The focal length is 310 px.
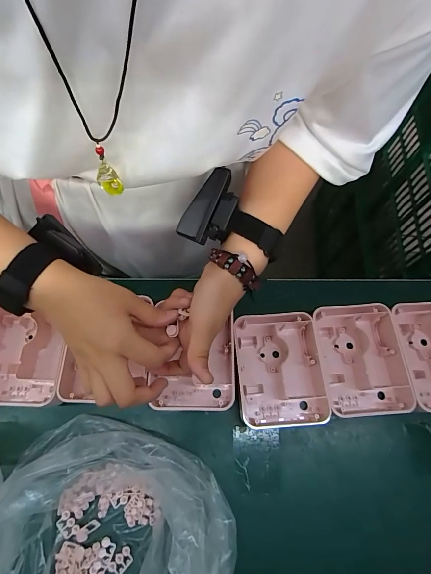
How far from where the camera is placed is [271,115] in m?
0.200

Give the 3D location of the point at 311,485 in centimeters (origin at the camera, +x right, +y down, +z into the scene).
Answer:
(10.9, 22.6, 35.6)

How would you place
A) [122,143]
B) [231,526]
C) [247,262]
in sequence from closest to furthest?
[122,143]
[247,262]
[231,526]

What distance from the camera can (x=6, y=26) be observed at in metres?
0.144

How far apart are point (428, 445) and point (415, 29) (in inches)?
16.14

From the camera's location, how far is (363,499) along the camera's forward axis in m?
0.349

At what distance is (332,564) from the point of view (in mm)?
346

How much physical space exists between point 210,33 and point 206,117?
4.3 cm

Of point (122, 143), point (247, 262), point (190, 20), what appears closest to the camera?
point (190, 20)

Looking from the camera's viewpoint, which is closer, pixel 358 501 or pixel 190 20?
pixel 190 20

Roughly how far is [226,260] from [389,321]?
9.47 inches

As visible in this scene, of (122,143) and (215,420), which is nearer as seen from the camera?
(122,143)

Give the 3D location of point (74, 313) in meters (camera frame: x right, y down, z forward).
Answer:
(-0.114, 0.021, 0.252)

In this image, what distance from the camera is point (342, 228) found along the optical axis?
3.183 ft

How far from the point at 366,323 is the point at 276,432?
7.33 inches

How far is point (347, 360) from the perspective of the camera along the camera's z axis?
396 mm

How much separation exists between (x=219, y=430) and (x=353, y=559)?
20.0 centimetres

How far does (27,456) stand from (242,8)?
0.430 metres

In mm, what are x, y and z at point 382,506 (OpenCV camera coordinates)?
(185, 243, 346)

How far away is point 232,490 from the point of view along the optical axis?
34.8 cm

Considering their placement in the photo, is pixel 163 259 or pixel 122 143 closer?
pixel 122 143

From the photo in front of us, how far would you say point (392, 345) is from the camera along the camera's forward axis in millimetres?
376

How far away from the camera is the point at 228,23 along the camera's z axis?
5.87 inches
